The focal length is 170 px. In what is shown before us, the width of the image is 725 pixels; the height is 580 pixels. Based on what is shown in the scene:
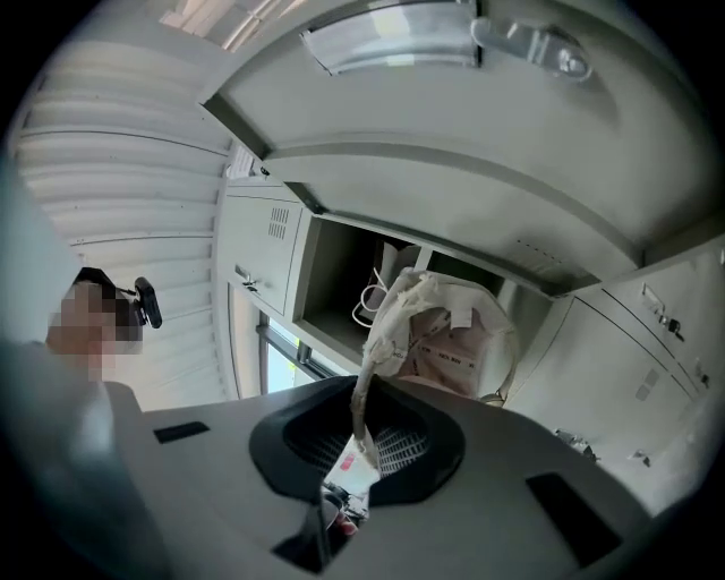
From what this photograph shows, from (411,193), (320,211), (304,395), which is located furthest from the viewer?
(320,211)

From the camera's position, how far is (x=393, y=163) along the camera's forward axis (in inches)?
4.57

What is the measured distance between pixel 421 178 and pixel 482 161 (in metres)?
0.048

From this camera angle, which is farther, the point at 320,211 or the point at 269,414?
the point at 320,211

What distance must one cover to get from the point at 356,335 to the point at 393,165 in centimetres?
35.0

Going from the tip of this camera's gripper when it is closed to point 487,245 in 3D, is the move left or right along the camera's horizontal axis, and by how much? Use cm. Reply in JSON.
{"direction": "right", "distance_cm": 15.3}

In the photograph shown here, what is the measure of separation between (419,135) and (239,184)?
1.892 feet

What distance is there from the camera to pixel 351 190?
192mm

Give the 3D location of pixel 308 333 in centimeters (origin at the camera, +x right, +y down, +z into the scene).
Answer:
(-12.1, 9.3, 35.9)

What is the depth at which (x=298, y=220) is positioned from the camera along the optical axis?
0.323 m

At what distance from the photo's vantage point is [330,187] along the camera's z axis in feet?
0.667

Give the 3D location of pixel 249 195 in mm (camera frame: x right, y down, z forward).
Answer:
(-320, -268, 391)

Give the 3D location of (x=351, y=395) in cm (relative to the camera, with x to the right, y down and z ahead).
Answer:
(-0.8, 6.5, 9.6)

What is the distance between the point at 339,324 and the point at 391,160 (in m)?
0.369

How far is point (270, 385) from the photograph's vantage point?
6.440ft

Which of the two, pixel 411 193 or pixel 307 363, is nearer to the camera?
pixel 411 193

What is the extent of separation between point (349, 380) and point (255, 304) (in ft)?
1.488

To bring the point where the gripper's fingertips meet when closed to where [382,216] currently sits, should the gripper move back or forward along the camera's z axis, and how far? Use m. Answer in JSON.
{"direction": "forward", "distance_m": 0.128}

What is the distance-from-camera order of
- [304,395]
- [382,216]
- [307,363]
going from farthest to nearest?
[307,363]
[382,216]
[304,395]

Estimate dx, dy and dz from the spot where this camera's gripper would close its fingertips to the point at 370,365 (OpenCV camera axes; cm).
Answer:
(1.1, -0.8, -0.9)

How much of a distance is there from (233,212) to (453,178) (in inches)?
23.93

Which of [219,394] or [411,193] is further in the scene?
[219,394]

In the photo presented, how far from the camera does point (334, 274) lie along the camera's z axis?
46.6 centimetres

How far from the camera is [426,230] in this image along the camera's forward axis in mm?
218

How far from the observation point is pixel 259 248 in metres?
0.394

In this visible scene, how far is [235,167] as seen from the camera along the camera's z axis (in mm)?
419

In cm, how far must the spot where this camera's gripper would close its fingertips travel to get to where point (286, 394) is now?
4.7
